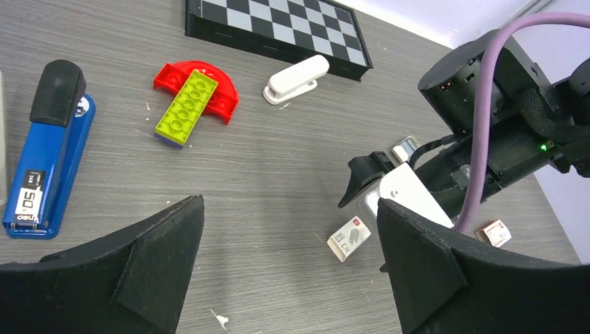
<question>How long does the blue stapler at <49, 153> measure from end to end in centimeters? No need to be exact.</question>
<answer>Approximately 15 centimetres.</answer>
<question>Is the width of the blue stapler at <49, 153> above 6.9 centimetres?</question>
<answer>No.</answer>
